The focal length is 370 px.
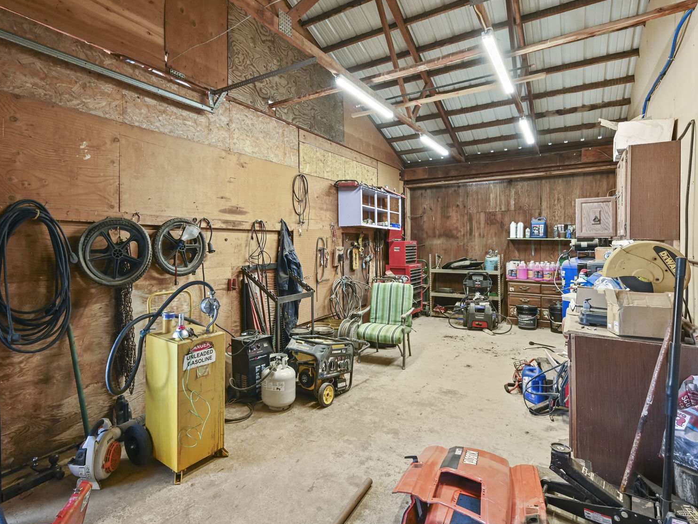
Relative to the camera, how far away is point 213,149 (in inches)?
153

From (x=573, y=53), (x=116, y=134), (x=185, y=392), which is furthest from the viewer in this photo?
(x=573, y=53)

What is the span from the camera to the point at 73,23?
8.38 ft

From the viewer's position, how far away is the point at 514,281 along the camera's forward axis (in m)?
7.75

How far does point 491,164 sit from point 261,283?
6274 mm

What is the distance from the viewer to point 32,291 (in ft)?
7.96

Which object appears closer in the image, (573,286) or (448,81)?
(573,286)

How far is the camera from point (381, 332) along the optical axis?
15.9 feet

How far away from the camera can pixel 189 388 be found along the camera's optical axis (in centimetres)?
245

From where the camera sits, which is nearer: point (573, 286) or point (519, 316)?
point (573, 286)

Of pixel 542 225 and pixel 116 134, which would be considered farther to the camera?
pixel 542 225

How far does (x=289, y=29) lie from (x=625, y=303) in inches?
124

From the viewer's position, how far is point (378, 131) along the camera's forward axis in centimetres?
798

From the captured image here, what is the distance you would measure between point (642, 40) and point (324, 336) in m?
5.53

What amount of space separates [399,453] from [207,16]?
182 inches

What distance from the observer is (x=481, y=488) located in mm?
1972

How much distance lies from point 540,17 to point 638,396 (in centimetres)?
493

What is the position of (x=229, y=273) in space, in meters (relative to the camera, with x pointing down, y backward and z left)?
(0.13, -4.21, 1.44)

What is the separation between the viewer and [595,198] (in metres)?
5.05

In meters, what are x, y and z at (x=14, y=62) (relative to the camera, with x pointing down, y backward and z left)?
(-1.41, -2.27, 2.37)

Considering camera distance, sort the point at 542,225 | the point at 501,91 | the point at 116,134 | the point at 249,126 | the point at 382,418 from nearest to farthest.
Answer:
the point at 116,134, the point at 382,418, the point at 249,126, the point at 501,91, the point at 542,225

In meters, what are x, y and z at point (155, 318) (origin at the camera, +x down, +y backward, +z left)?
(0.43, -2.70, 1.51)

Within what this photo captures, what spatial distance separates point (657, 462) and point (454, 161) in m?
7.34
